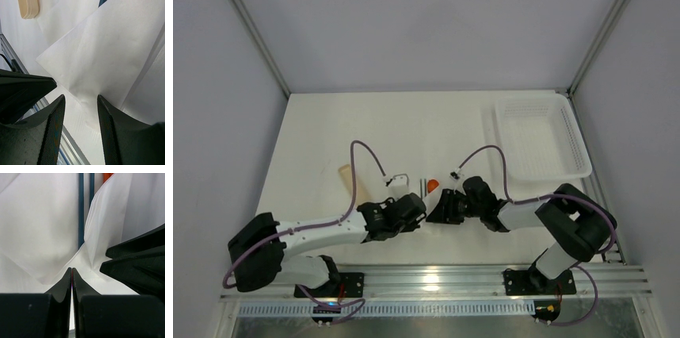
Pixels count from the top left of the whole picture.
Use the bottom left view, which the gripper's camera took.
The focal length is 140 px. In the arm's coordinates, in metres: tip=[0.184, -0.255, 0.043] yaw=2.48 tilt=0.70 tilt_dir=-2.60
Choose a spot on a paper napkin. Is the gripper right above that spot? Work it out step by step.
Paper napkin: at (32, 224)
Where the gripper would land: (65, 265)
Error right in the image ~ -0.036 m
Error up in the image ~ 0.052 m
Image right, in the arm's axes = (cos(yaw), sin(yaw)) = (cos(2.48), sin(2.48)) = (-0.789, 0.614)
Image up, in the arm's axes = (-sin(yaw), cos(yaw)) = (-0.614, -0.789)
Move = error right * image right + error up * image up = -0.036 * (-0.789, 0.614) + 0.052 * (-0.614, -0.789) = (-0.004, -0.063) m
New position = tip + move = (0.184, -0.255) + (-0.004, -0.063) = (0.180, -0.318) m
Distance to move = sqrt((-0.004)**2 + (-0.063)**2) = 0.063 m
Lined up (within 0.02 m)? 0.063 >= 0.02, so no
